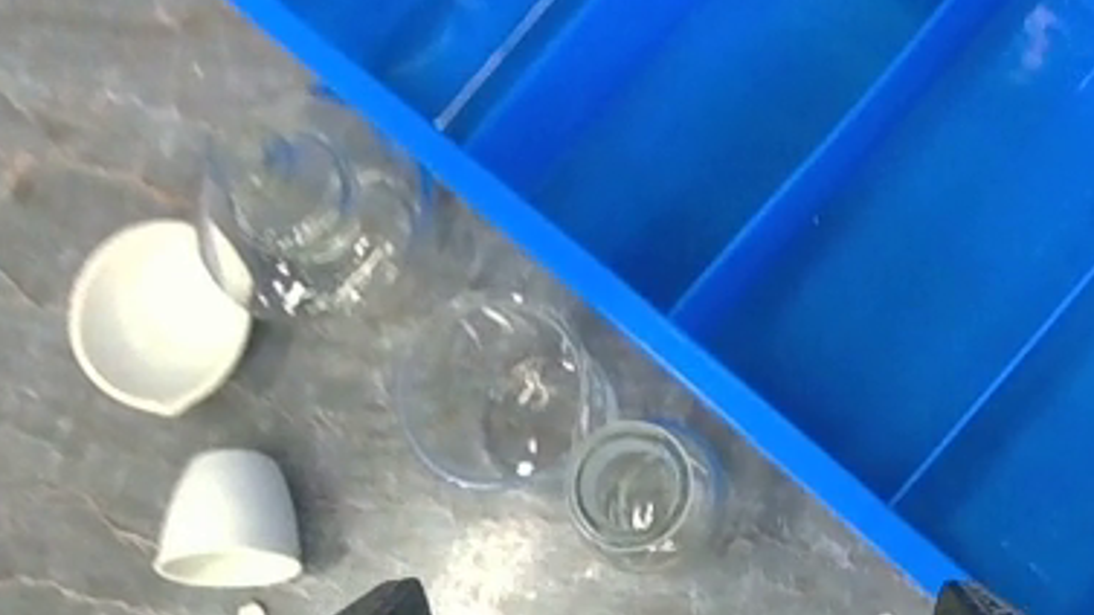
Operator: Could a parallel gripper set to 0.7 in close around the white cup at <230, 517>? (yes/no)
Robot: no
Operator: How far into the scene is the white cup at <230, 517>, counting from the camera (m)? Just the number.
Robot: 0.358
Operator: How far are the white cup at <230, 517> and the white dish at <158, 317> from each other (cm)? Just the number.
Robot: 8.5
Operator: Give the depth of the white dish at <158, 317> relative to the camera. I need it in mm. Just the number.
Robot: 391
